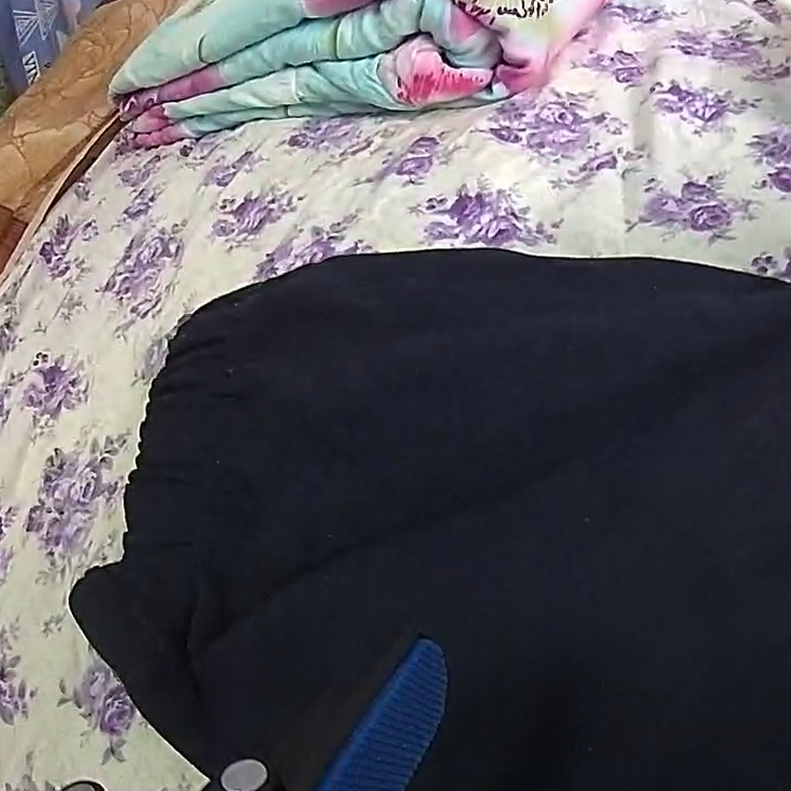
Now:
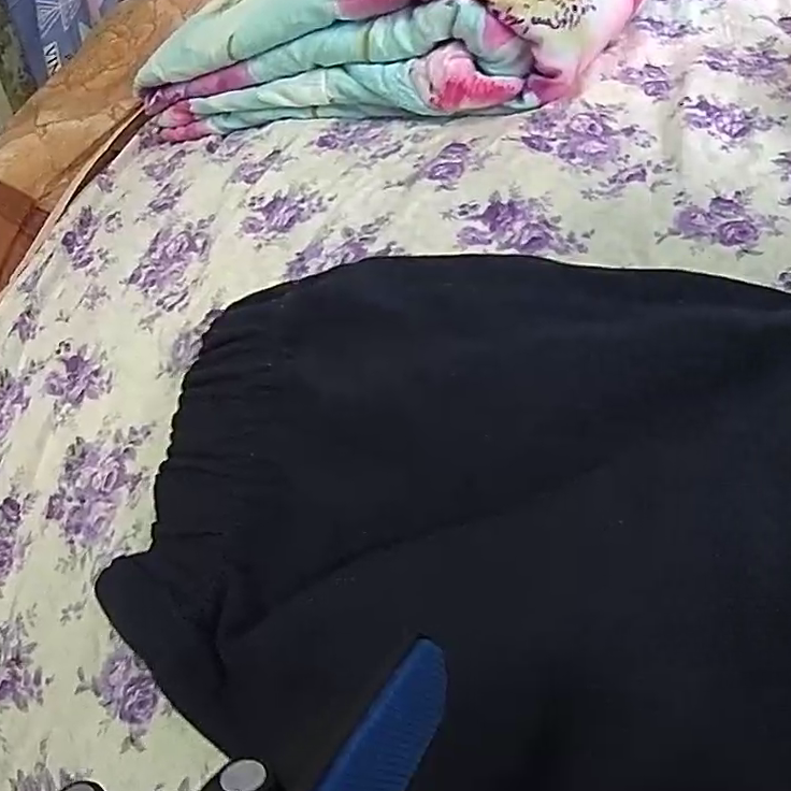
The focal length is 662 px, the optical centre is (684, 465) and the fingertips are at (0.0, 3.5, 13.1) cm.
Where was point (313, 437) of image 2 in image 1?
[278, 442]
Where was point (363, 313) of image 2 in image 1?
[330, 312]
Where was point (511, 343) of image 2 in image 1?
[475, 339]
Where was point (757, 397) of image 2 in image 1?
[725, 387]
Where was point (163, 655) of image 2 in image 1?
[137, 666]
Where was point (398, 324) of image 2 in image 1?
[364, 322]
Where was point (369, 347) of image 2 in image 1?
[332, 348]
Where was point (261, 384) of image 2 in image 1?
[225, 390]
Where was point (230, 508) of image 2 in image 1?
[199, 517]
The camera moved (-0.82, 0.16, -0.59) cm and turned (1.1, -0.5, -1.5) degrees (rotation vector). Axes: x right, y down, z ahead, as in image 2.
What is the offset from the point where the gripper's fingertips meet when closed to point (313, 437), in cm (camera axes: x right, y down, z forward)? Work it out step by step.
In image 1: (278, 442)
Lens distortion: too large to triangulate
Estimated depth ≈ 18.2 cm
Right of the camera ≈ -11.5 cm
Down from the camera ≈ -0.9 cm
From the fingertips = (right, down, depth) − fingertips = (-11.5, -0.9, 18.2) − (0.0, 3.5, 13.1) = (-11.5, -4.4, 5.1) cm
Between the fingers? no
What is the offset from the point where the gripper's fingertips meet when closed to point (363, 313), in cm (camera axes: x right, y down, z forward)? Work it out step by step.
In image 1: (330, 312)
Lens distortion: too large to triangulate
Estimated depth ≈ 20.2 cm
Right of the camera ≈ -10.9 cm
Down from the camera ≈ -5.2 cm
From the fingertips = (right, down, depth) − fingertips = (-10.9, -5.2, 20.2) − (0.0, 3.5, 13.1) = (-10.9, -8.7, 7.1) cm
Between the fingers? no
